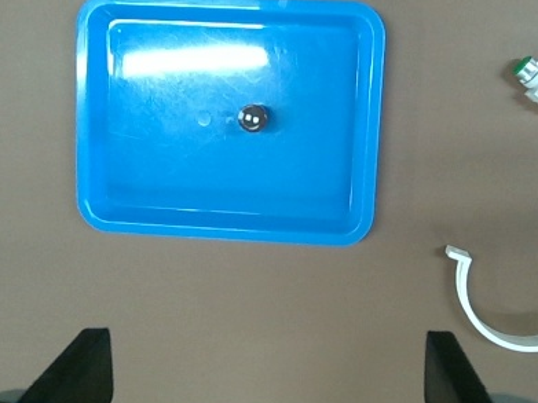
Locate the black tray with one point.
Not in the image
Homework: in the wrist camera image, how far above or below the gripper axis is the blue tray near x=366, y=128?
Up by 60 mm
